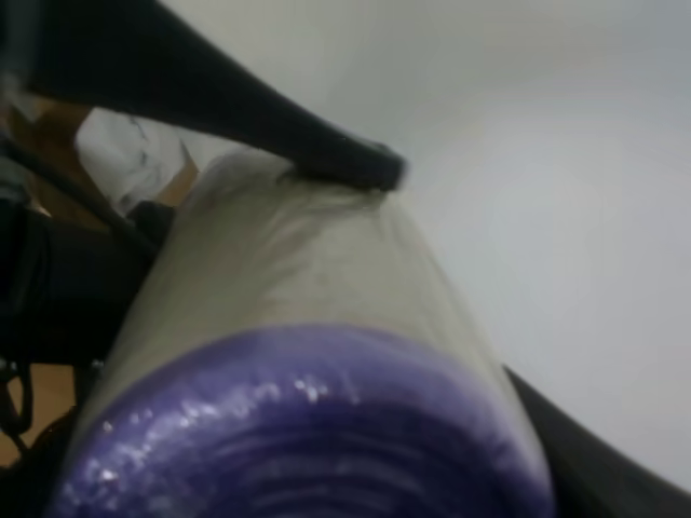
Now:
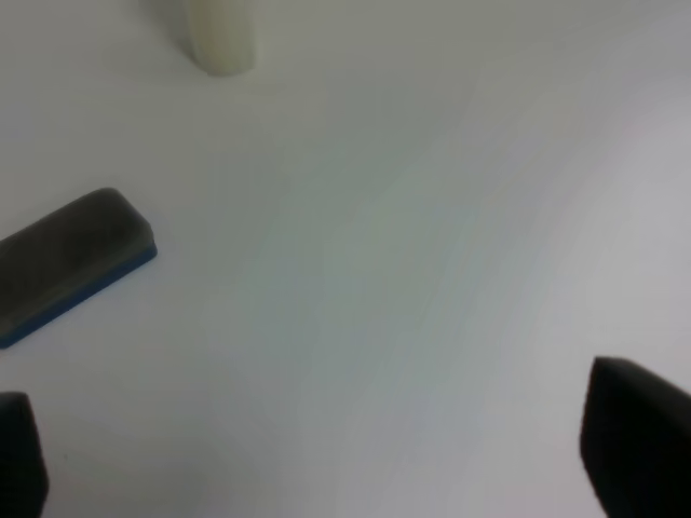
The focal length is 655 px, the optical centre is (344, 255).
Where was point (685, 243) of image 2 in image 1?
[605, 261]
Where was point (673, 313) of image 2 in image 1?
[601, 325]
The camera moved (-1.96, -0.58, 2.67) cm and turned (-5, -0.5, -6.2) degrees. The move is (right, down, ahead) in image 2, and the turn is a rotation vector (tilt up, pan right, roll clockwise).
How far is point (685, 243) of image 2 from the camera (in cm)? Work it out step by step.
Same point in image 1: (605, 261)
Lens distortion: small
Without the rotation = (605, 261) rotated by (5, 0.5, 6.2) degrees = (613, 232)
Parallax in x = 613 - 685 = -72 px
Pixels from centre = 613 - 344 = 269 px
Depth = (focal length * move right - pixels from centre * move ahead) / parallax = (655 * (-1.96) - 269 * 2.67) / (-72) = (-1283.8 - 718.23) / (-72) = -2002.03 / (-72) = 27.8 cm
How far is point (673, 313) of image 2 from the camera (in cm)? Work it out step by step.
Same point in image 1: (601, 325)
Lens distortion: small
Without the rotation = (601, 325) rotated by (5, 0.5, 6.2) degrees = (600, 295)
Parallax in x = 600 - 673 = -73 px
Pixels from centre = 600 - 344 = 256 px
Depth = (focal length * move right - pixels from centre * move ahead) / parallax = (655 * (-1.96) - 256 * 2.67) / (-73) = (-1283.8 - 683.52) / (-73) = -1967.32 / (-73) = 26.9 cm
